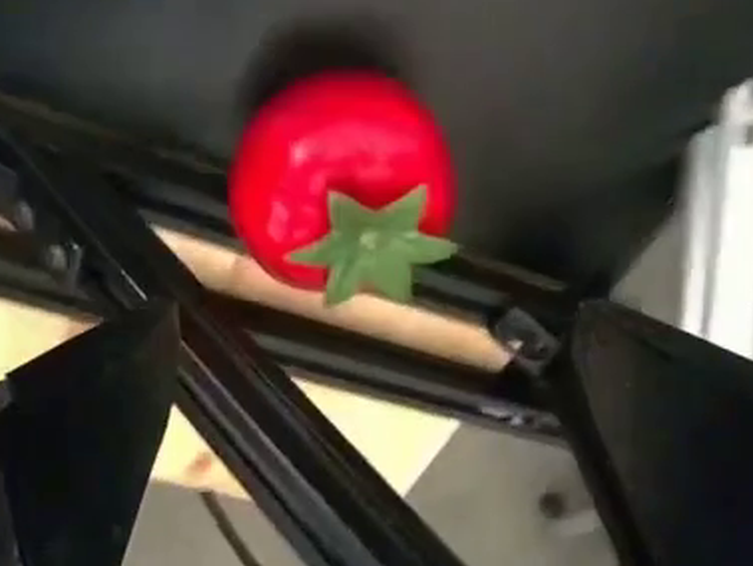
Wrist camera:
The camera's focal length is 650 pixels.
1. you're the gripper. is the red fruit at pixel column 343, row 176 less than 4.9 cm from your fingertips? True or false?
False
